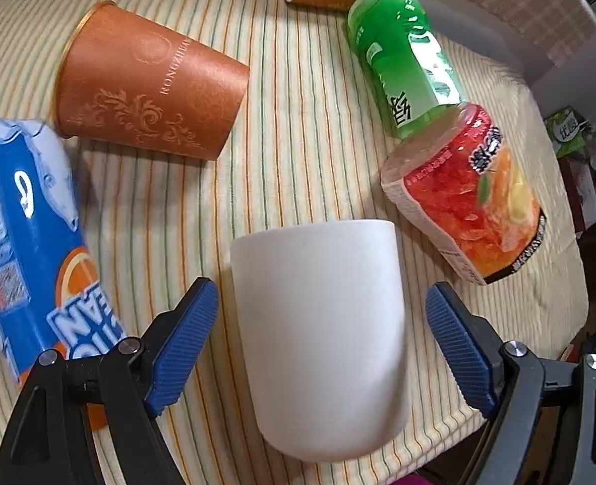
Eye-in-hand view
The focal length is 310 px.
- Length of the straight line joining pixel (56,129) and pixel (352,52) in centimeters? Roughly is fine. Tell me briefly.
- Close to 22 cm.
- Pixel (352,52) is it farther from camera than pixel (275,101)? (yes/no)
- yes
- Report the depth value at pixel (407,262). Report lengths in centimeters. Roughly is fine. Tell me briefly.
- Somewhere near 20 cm.
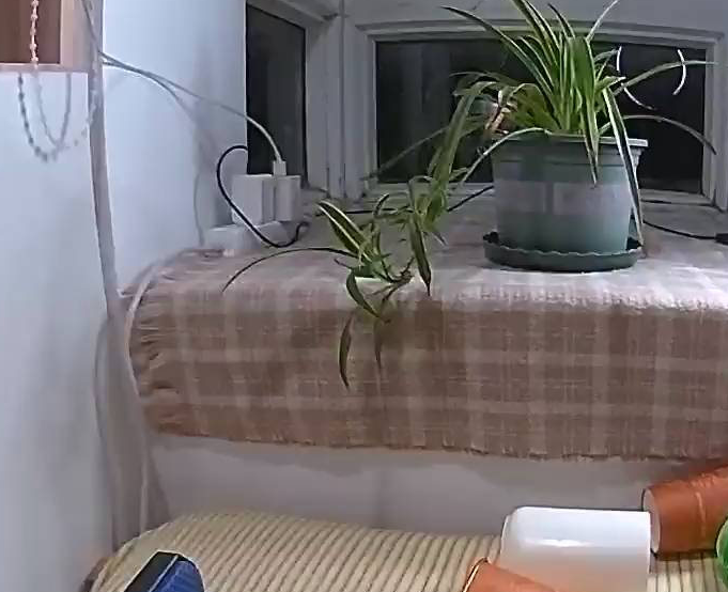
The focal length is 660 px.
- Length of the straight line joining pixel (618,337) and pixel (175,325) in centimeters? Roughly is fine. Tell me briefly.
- Close to 35 cm.
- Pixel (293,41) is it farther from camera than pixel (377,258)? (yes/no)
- yes
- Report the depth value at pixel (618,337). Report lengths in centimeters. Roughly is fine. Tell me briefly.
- Somewhere near 45 cm.
